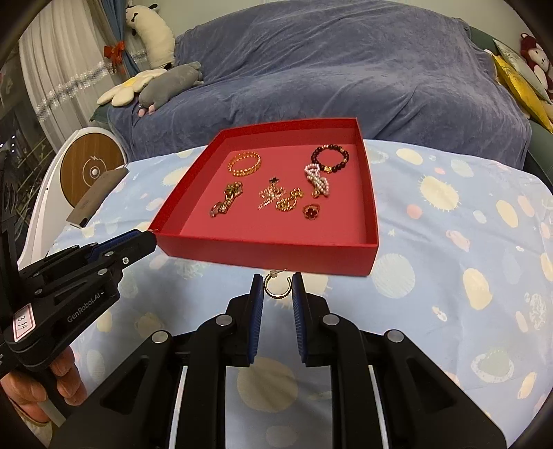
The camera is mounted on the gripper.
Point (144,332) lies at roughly 18 centimetres from the camera.
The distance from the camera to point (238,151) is 38 centimetres.
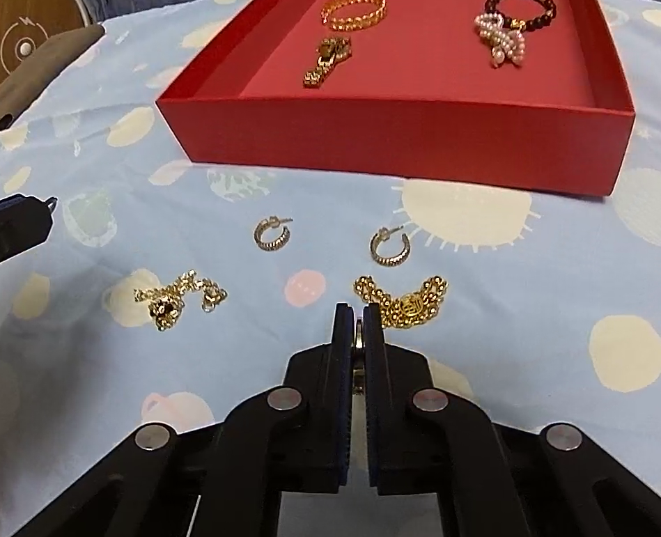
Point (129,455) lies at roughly 6 centimetres from the camera.
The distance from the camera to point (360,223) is 20 centimetres.
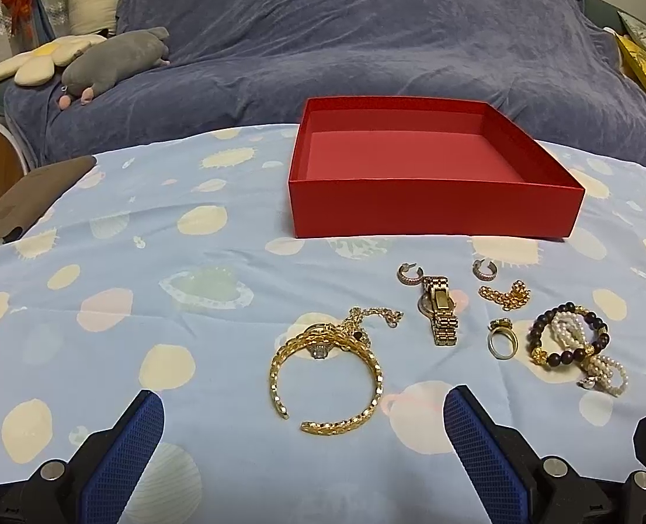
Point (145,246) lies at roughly 28 centimetres from the camera.
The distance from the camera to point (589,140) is 79 centimetres.
